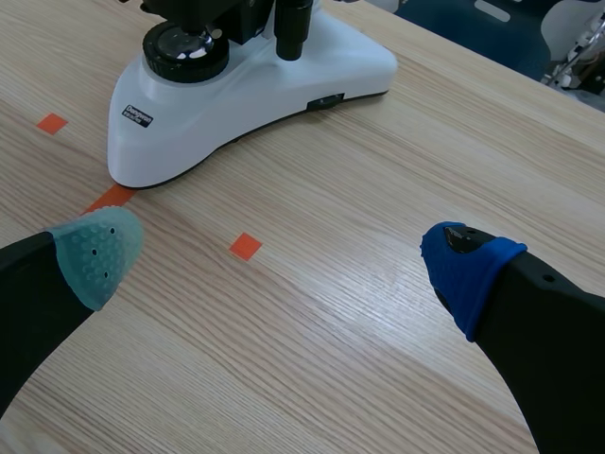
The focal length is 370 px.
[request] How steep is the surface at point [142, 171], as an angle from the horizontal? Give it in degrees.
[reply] 69
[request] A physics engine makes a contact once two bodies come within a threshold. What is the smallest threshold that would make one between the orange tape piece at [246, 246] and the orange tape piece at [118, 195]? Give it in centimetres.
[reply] 9.6
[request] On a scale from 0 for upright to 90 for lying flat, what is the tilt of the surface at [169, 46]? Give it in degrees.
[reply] 85
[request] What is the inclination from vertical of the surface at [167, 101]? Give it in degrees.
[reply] 52
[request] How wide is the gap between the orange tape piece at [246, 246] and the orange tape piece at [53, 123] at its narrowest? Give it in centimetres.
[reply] 19.6
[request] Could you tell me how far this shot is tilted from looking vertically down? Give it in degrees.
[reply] 29
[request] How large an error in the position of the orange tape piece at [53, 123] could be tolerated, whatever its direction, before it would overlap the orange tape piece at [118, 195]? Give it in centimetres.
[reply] 8.3
